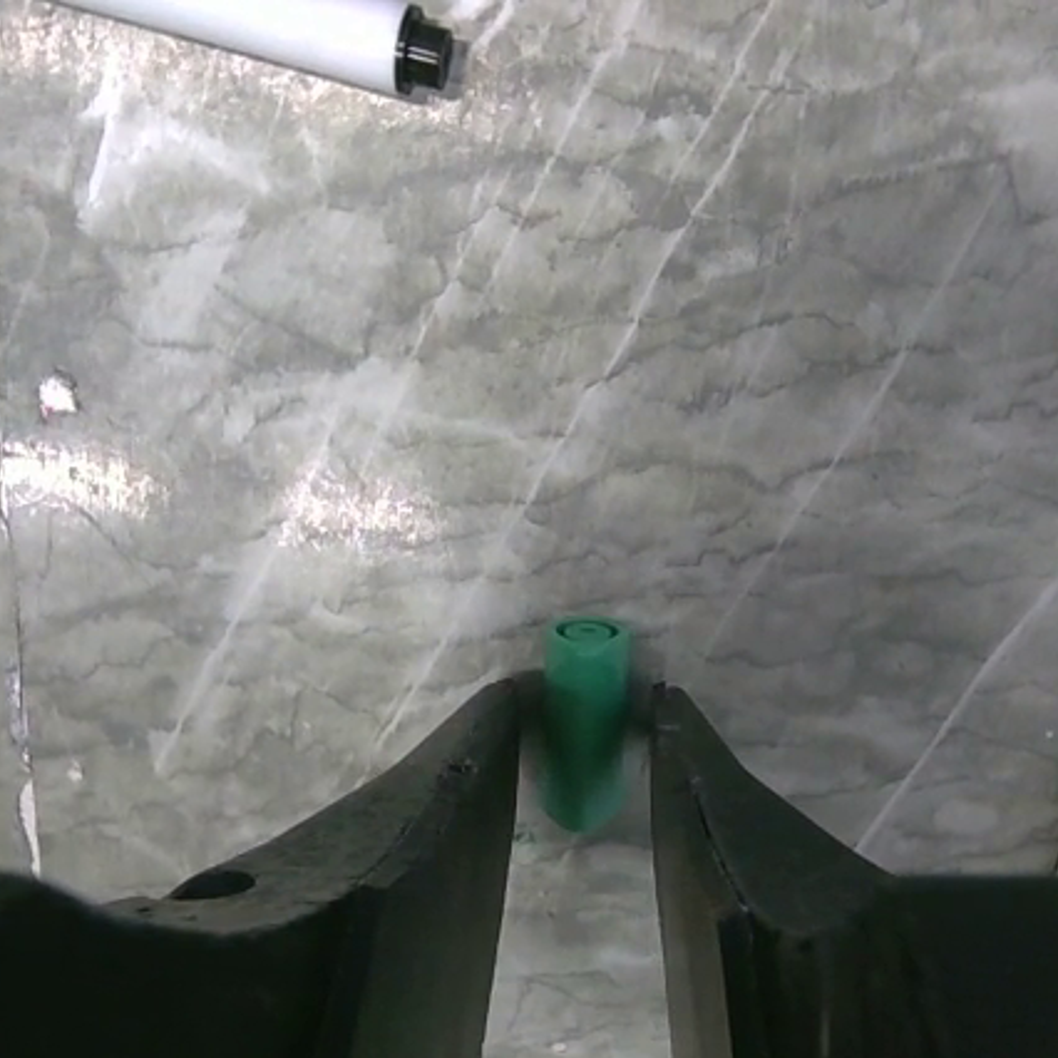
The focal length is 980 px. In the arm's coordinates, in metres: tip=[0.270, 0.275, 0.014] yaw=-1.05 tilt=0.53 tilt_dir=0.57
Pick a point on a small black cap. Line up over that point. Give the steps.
Small black cap: pixel (415, 68)
Going straight down, the gripper lands at: (579, 712)
Error right in the image ≈ -0.017 m
Error up in the image ≈ 0.088 m
Image right, in the arm's axes = (cos(yaw), sin(yaw)) = (cos(-1.05), sin(-1.05)) = (0.498, -0.867)
Image up, in the arm's axes = (-sin(yaw), cos(yaw)) = (0.867, 0.498)
Move = error right × image right + error up × image up = -0.017 × (0.498, -0.867) + 0.088 × (0.867, 0.498) = (0.068, 0.059) m
New position = tip + move = (0.270, 0.275) + (0.068, 0.059) = (0.338, 0.334) m
Distance to move = √(0.068² + 0.059²) = 0.090 m
Already lined up (within 0.02 m)? 0.090 ≥ 0.02, so no
